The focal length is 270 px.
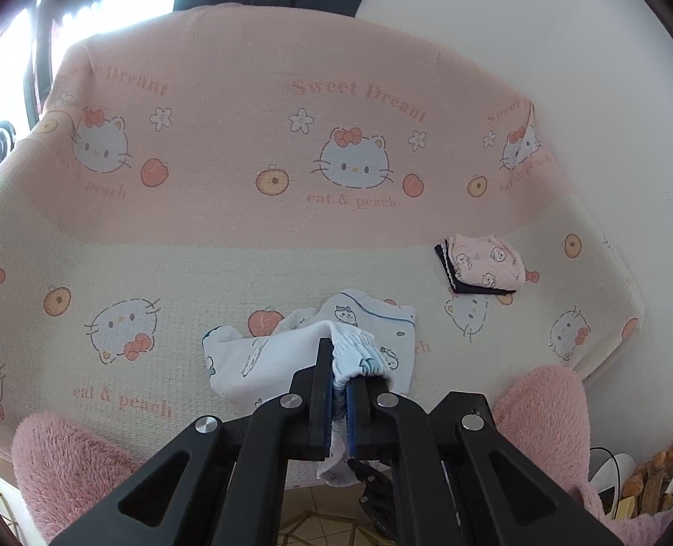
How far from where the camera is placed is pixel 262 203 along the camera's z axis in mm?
535

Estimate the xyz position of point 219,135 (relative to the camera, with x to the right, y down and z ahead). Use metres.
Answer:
(-0.248, -0.293, 0.493)

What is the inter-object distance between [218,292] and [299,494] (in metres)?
0.55

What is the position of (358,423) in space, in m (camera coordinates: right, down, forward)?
(0.006, 0.043, 0.071)

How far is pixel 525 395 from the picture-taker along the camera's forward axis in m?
0.31

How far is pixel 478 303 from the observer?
1.701 feet

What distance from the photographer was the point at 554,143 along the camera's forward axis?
0.58 metres

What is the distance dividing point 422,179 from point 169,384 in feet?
2.37

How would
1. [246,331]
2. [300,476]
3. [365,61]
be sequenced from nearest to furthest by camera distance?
[300,476] → [246,331] → [365,61]

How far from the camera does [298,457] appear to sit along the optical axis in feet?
0.21

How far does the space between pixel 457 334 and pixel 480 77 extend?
0.69 m

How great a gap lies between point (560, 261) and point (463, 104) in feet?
1.62

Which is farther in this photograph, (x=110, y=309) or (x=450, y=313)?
(x=450, y=313)

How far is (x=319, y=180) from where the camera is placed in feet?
1.92

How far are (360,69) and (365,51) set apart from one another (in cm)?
4.9

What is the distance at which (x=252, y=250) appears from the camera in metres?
0.47

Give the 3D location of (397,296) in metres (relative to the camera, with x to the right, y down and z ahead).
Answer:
(0.110, 0.042, 0.483)

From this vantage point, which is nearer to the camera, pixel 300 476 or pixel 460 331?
pixel 300 476

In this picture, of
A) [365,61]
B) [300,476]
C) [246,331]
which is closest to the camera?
[300,476]

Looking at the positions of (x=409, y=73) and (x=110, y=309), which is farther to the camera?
(x=409, y=73)

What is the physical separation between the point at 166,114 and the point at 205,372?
0.53 metres

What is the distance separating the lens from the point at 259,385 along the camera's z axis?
138 millimetres

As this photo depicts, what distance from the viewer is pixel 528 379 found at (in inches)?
13.22
